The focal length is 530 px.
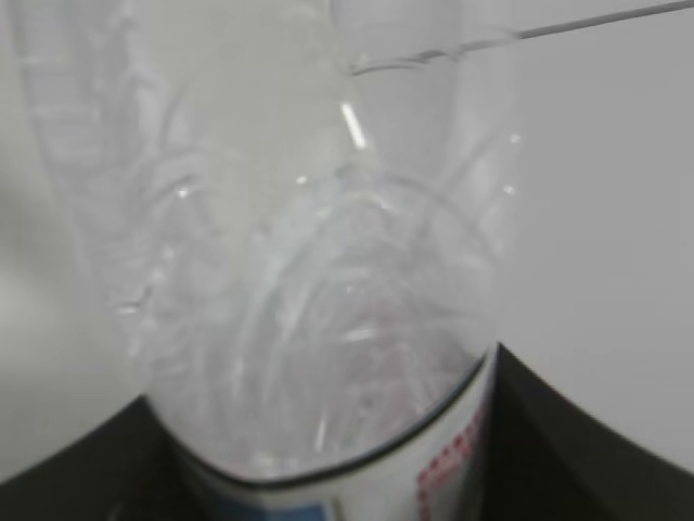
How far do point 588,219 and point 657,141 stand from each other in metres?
0.07

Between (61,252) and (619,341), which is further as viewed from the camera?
(619,341)

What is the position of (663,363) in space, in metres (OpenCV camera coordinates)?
(0.192, 0.075, 0.329)

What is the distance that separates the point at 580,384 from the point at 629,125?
169 mm

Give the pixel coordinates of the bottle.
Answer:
[313,283]

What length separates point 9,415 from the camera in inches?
7.48

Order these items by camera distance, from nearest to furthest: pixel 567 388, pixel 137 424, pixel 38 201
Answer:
pixel 137 424 → pixel 38 201 → pixel 567 388

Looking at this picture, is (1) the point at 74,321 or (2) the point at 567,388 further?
(2) the point at 567,388

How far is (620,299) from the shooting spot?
0.34 meters

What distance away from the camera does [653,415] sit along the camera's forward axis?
324 millimetres

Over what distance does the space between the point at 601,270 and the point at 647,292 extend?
0.100 ft

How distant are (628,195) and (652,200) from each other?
1.4 centimetres

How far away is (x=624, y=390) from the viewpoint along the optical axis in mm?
330

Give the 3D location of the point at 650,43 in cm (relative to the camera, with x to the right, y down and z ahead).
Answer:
(19.5, -12.7, 34.7)

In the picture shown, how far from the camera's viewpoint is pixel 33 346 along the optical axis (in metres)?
0.20

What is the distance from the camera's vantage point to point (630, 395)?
0.33m

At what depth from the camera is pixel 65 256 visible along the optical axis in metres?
0.22

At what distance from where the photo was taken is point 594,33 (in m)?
0.36
